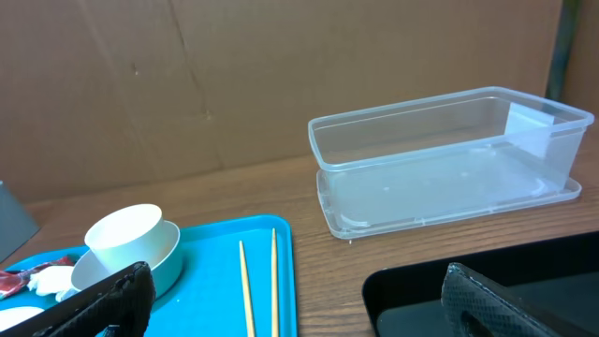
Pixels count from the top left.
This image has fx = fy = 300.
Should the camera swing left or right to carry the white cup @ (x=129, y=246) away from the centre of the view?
Right.
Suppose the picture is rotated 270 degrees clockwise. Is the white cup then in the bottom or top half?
Bottom.
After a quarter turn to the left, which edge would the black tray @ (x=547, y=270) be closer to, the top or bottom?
Top.
